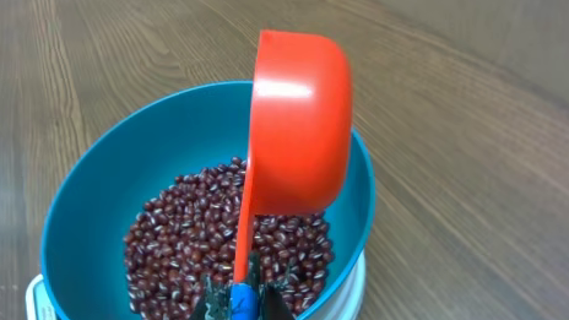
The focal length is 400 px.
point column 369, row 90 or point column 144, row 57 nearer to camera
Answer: point column 369, row 90
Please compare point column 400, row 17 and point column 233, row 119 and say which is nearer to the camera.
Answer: point column 233, row 119
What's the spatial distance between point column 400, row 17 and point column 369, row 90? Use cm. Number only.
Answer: 13.4
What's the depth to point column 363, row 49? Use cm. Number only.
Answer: 43.5
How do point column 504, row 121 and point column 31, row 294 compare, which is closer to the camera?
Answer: point column 31, row 294
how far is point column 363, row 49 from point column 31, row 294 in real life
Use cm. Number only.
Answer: 37.9
